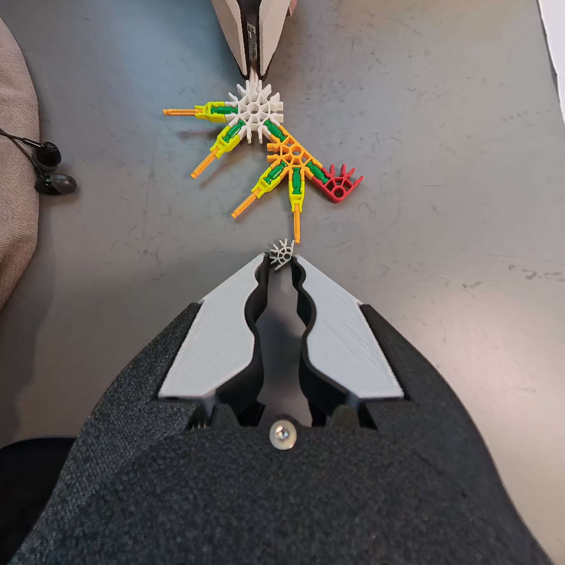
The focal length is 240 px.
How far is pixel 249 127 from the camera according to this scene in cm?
15.2

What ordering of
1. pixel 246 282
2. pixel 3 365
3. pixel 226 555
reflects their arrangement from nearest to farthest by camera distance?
pixel 226 555 → pixel 246 282 → pixel 3 365

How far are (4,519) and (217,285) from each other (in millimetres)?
160

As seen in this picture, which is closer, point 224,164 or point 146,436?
point 146,436

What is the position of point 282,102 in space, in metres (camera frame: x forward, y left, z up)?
(0.165, 0.000, 0.125)

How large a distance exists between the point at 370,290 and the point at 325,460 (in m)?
0.120

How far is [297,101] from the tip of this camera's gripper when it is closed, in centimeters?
11.3

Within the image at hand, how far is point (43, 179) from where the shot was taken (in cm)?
15.0

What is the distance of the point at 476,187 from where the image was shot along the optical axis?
0.158 metres

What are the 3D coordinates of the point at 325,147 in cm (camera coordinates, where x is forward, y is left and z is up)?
(16.2, -3.0, 9.2)

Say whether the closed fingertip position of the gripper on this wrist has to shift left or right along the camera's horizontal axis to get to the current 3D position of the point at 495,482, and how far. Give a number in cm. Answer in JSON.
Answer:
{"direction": "right", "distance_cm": 4.3}

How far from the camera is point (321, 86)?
16.6 cm

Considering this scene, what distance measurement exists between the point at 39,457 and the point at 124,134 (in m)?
0.206

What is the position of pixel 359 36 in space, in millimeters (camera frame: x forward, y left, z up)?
(169, -55, 175)

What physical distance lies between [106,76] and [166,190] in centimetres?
9.7

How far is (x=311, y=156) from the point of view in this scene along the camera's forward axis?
0.154 m

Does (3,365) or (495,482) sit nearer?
(495,482)

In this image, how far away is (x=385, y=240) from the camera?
6.13 inches

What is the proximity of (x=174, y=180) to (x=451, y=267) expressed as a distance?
193mm

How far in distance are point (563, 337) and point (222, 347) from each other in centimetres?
20.8

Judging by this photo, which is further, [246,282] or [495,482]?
[246,282]

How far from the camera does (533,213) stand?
0.155 m

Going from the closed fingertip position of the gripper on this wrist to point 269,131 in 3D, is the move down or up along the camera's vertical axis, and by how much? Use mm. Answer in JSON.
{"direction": "up", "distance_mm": 83}

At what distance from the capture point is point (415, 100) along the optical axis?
164 millimetres

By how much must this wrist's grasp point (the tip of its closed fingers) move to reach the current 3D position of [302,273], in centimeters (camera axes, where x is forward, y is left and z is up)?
(-3.6, -1.0, -1.0)

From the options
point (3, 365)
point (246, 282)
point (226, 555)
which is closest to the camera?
point (226, 555)

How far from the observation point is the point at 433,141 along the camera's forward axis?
161 millimetres
